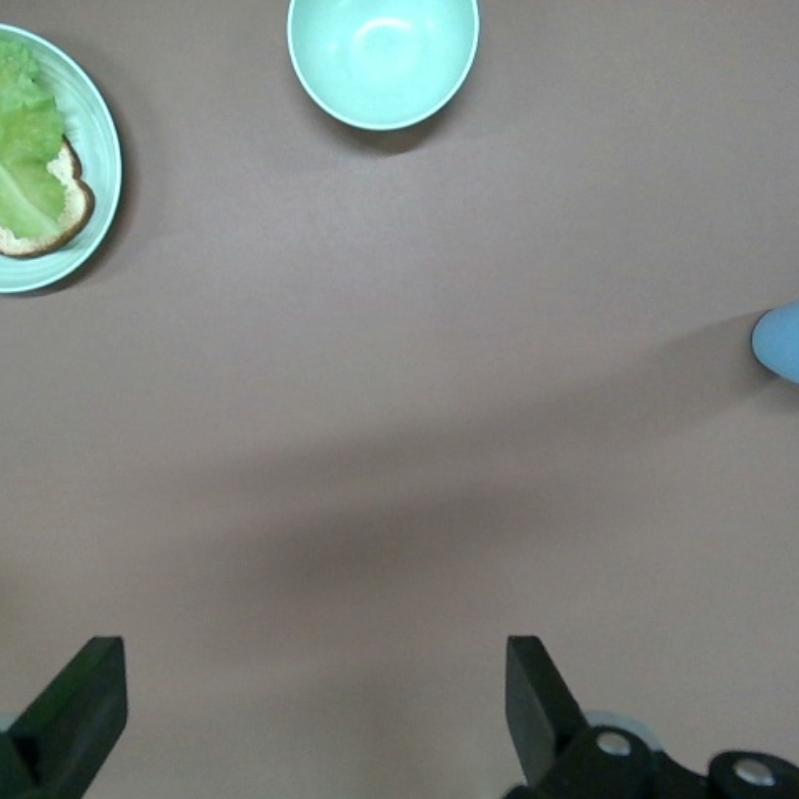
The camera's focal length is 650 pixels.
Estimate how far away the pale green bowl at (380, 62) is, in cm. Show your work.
Real span ≈ 12.7 cm
Edge pixels: (293, 64), (471, 64)
Span in the image = 471 − 293 = 178 px
Depth = focal length × real span / span in the image = 650 × 12.7 / 178 = 46.4 cm
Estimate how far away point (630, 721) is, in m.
0.60
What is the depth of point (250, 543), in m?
0.57
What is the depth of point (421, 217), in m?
0.52
